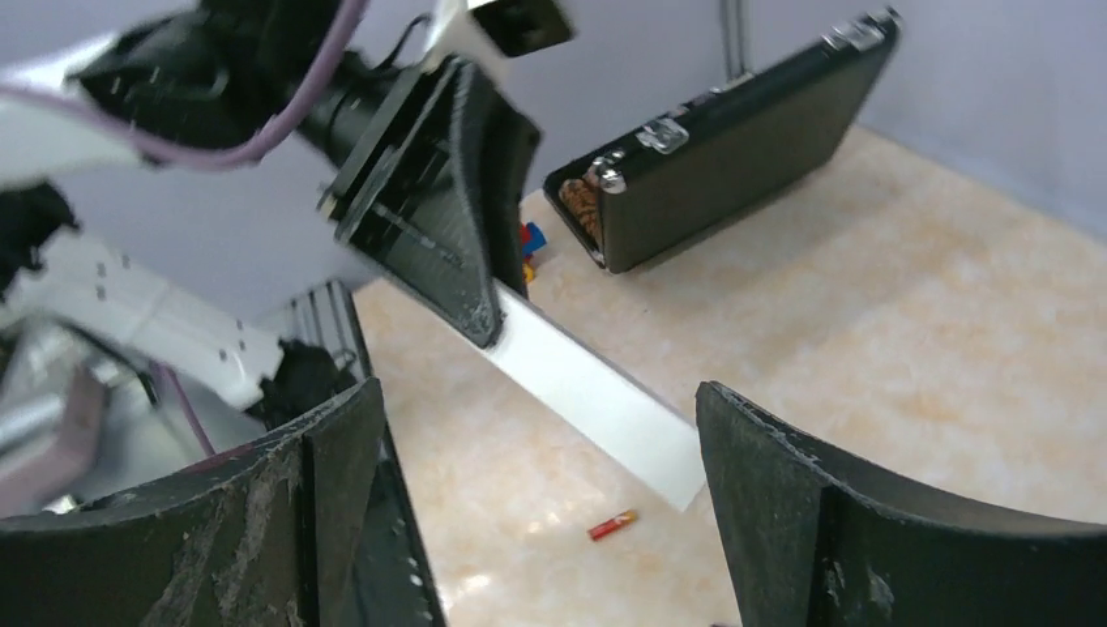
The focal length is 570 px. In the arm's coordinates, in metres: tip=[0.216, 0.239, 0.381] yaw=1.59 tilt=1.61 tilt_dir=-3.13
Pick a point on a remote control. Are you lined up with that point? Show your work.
Remote control: at (594, 392)
Going straight down, the gripper lands: below the picture
Gap right in the picture ≈ 0.003 m
Gap up in the picture ≈ 0.043 m
Picture right, in the arm's axes = (cos(yaw), sin(yaw)) = (cos(1.59), sin(1.59)) = (-0.019, 1.000)
Picture up, in the arm's axes = (-sin(yaw), cos(yaw)) = (-1.000, -0.019)
Move = gap right × picture right + gap up × picture up = 0.003 × (-0.019, 1.000) + 0.043 × (-1.000, -0.019) = (-0.043, 0.002) m
Goal = tip + move = (0.216, 0.239) + (-0.043, 0.002) = (0.173, 0.241) m
Length of the move = √((-0.043)² + 0.002²) = 0.043 m
Lined up (within 0.02 m)? 0.043 ≥ 0.02, so no
